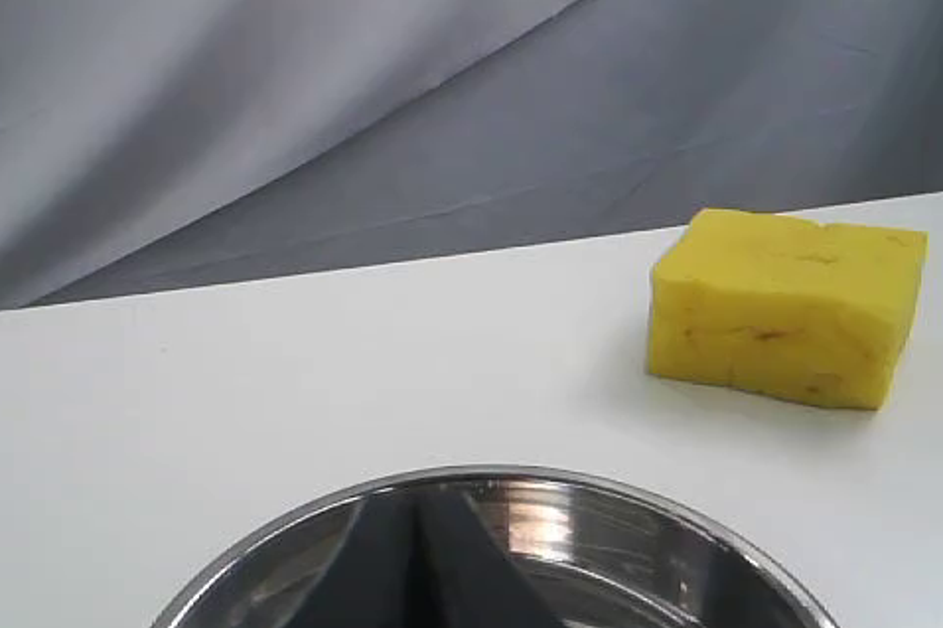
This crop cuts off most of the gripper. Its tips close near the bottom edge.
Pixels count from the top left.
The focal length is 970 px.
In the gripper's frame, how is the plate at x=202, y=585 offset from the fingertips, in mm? 76 millimeters to the left; 137 millimeters down; 204 millimeters forward
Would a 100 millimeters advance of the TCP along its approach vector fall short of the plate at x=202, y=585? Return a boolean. true
